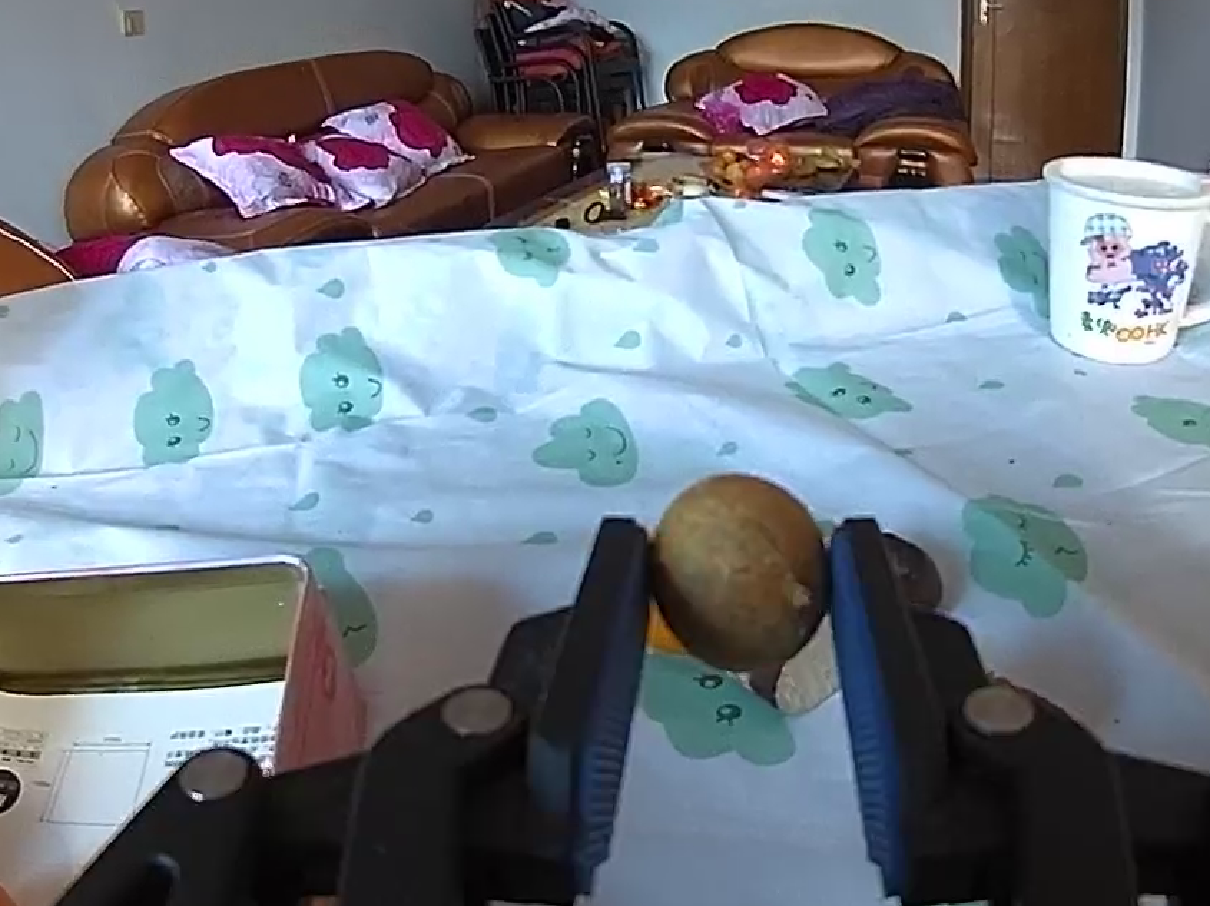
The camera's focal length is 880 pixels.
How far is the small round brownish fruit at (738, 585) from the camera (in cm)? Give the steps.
Actual size ≈ 2.7 cm
Edges: (738, 475), (738, 670)
Size in pixels = 670 - 475 = 195 px
Depth = focal length * actual size / size in pixels = 880 * 2.7 / 195 = 12.2 cm
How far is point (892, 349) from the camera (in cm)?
46.4
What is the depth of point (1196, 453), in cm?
34.6
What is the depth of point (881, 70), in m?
3.906
